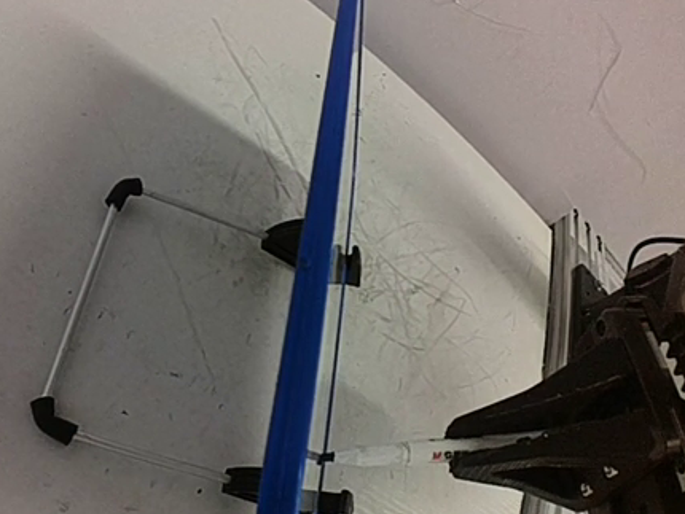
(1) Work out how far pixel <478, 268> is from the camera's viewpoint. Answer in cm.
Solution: 51.0 centimeters
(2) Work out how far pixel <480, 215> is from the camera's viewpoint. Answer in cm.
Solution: 56.6 centimeters
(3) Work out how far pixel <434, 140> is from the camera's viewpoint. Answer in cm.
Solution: 59.1 centimeters
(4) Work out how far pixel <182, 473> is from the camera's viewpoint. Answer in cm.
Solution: 24.5 centimeters
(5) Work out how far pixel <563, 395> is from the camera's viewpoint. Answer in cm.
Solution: 20.1 centimeters
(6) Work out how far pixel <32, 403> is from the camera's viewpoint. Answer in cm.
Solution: 21.3 centimeters
